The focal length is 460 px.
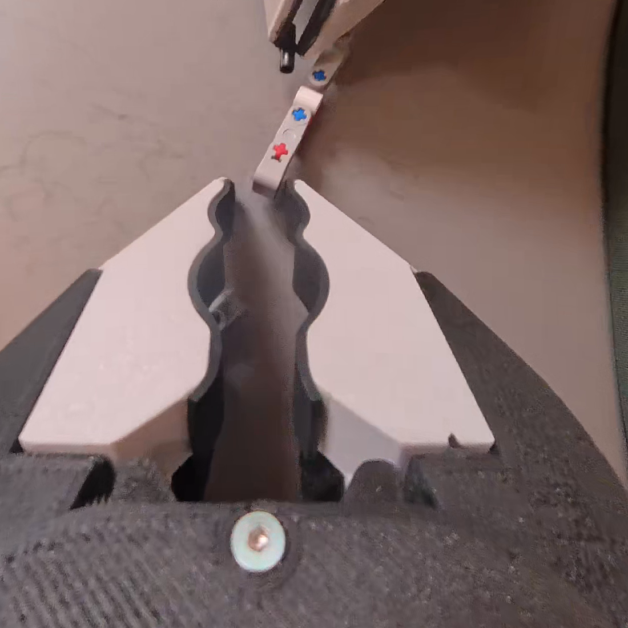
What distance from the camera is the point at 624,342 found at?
22.2 centimetres

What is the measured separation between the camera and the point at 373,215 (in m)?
0.174

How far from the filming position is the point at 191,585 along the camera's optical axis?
0.052 m

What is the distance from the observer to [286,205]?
0.159 meters

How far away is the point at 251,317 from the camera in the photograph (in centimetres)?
15.9

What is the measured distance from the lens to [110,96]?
5.13 inches

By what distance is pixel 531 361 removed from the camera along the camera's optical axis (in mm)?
212

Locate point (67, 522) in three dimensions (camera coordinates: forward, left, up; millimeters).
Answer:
(54, 28, -22)

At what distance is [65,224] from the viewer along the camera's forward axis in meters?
0.131

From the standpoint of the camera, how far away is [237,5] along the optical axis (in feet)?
0.469
